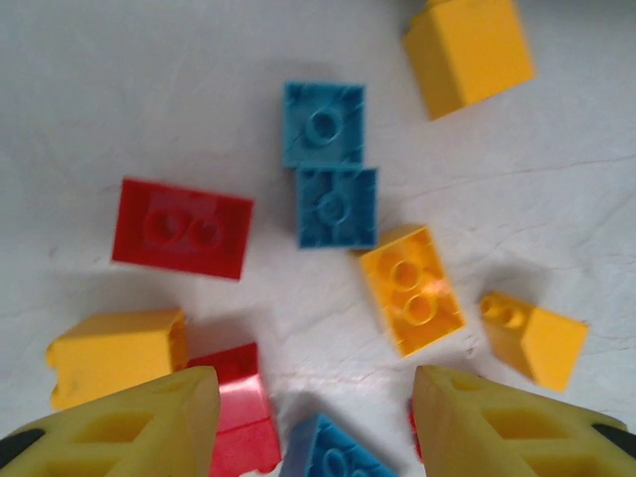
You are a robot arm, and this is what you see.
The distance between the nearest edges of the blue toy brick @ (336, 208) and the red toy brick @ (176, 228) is 17 millimeters.
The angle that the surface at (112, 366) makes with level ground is 1 deg.
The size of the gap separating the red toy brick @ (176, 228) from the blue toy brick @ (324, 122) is 19 millimeters.
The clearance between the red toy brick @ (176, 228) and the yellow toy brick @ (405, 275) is 45 millimeters.
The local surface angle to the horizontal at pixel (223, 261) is 7 deg.
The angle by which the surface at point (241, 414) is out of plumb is 89 deg.
